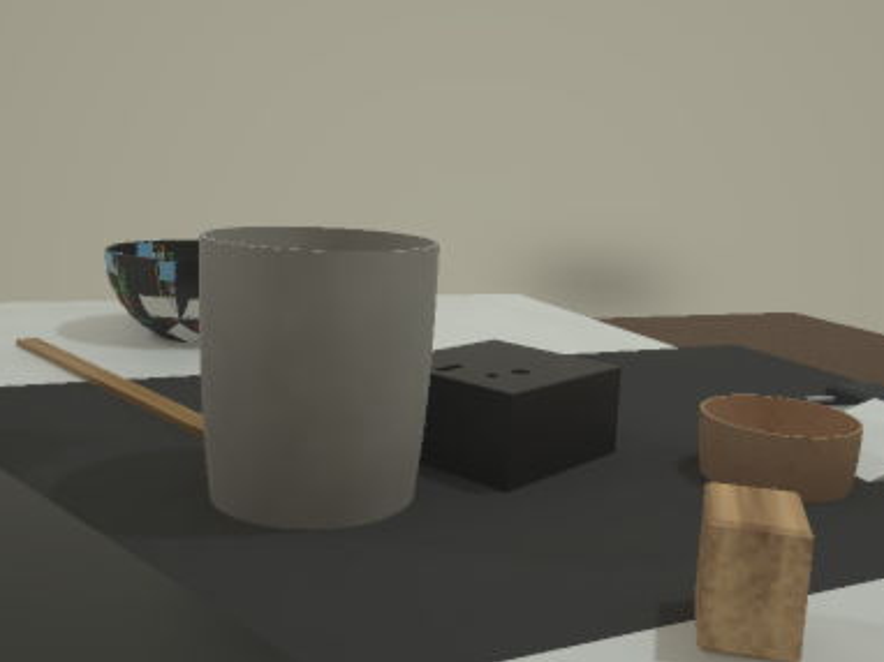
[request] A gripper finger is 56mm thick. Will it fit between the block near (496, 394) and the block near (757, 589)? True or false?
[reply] True.
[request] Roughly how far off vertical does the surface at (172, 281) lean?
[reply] 8 degrees.
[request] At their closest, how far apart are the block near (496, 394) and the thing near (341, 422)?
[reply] 12mm.
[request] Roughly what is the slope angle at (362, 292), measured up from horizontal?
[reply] 89 degrees.
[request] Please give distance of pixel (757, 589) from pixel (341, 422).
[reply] 138mm.
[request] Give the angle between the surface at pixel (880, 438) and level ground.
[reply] 17 degrees.
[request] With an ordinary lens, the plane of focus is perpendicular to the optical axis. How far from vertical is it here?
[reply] 11 degrees.
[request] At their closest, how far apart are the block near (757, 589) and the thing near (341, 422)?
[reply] 105mm.
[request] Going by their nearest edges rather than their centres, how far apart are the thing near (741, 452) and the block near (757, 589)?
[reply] 96mm.
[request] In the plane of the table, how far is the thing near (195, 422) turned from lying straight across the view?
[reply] 48 degrees.
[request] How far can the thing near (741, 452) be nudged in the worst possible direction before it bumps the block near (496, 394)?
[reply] 35mm.
